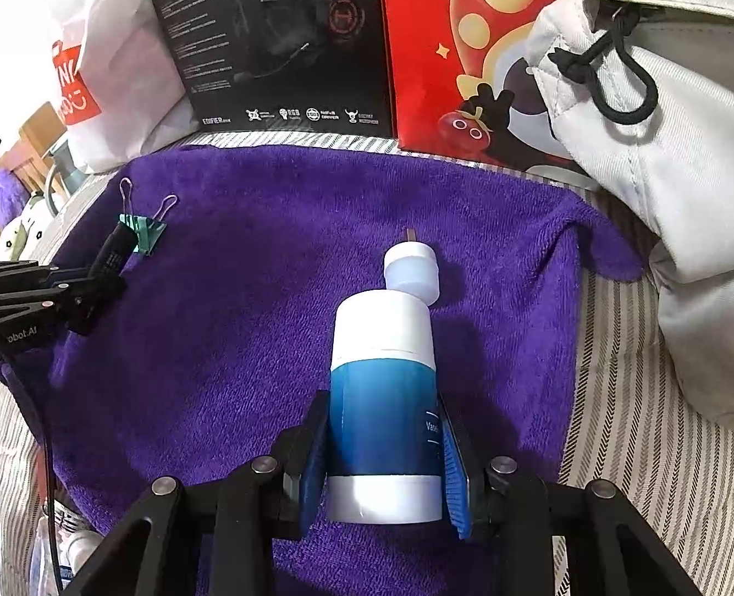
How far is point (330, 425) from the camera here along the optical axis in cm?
9.4

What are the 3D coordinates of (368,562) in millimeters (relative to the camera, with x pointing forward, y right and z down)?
(95, -1, 95)

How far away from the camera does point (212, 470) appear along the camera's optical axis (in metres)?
0.120

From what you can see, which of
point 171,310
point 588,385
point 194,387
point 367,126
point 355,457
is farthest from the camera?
point 367,126

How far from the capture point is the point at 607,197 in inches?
6.75

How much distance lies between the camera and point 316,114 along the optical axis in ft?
0.785

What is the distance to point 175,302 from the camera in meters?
0.171

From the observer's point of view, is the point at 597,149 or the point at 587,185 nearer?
the point at 597,149

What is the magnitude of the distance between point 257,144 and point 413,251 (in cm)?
20.7

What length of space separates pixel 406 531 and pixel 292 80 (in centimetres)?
28.6

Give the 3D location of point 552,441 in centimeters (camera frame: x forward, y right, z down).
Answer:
(8.4, 5.6, 4.3)

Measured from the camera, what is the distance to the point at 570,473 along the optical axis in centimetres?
10.4

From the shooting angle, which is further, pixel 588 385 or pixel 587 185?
pixel 587 185

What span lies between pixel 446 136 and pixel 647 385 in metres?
0.183

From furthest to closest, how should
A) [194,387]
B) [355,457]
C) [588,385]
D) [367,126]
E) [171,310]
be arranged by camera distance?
[367,126]
[171,310]
[194,387]
[588,385]
[355,457]

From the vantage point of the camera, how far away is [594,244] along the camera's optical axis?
13.1 cm

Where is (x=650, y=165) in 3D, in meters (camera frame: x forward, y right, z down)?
(0.071, 0.086, -0.043)

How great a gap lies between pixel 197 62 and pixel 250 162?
156 mm

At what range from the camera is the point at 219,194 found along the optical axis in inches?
8.11

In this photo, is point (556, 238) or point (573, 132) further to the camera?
point (556, 238)

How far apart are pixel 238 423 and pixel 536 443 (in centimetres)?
11.6

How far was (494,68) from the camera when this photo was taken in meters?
0.139

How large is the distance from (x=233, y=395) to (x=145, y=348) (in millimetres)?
69
